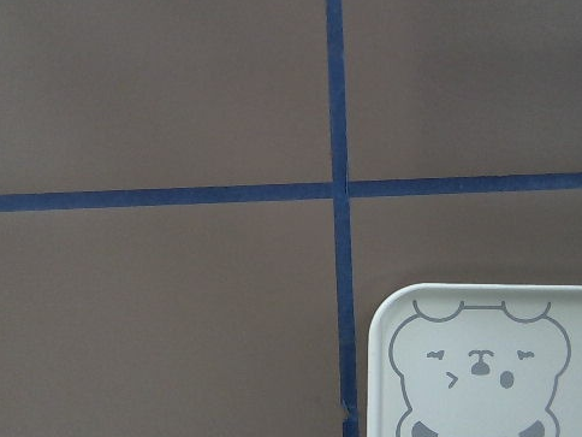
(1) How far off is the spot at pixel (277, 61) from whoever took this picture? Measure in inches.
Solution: 13.4 in
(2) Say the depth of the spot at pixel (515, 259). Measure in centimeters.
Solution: 34.6 cm
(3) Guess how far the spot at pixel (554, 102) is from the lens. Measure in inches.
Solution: 13.8 in
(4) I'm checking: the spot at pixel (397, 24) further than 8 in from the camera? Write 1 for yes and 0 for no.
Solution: 1
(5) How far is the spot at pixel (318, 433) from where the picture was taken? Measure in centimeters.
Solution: 33.7 cm
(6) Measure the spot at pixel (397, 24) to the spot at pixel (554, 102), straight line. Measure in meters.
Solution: 0.109 m
